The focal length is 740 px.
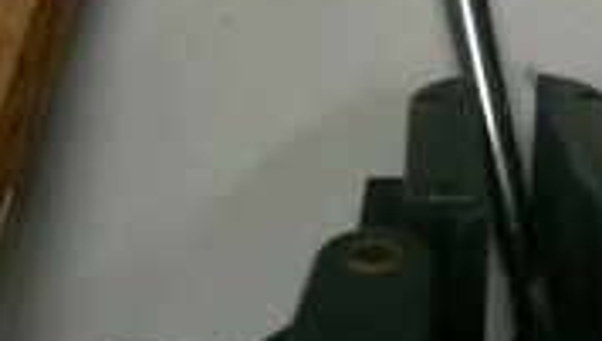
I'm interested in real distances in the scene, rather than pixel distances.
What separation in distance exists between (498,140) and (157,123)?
5.4cm

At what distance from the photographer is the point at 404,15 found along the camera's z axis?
4.46 inches

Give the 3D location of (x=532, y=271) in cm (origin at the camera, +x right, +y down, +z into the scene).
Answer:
(2.9, 1.3, 8.9)

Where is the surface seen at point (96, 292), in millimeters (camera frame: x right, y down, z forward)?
(-29, 17, 117)

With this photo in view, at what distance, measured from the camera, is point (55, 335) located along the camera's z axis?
0.12 meters

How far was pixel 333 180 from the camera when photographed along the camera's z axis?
0.370 ft

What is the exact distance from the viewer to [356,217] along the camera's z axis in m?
0.11

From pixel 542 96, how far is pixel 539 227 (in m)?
0.02

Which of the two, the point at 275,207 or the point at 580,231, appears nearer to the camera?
the point at 580,231

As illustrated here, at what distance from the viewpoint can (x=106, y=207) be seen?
11.8cm

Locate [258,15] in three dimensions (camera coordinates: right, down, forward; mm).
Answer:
(-6, -25, 117)

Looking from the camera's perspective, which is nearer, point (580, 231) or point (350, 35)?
point (580, 231)

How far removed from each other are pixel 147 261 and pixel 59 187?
18 mm

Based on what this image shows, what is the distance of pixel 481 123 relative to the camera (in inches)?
3.76

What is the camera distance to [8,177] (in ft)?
0.36

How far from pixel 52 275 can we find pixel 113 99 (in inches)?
1.07

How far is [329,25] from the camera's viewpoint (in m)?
0.12

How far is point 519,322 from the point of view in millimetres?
89

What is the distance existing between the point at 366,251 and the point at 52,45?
0.208 feet

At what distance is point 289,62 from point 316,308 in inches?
2.33
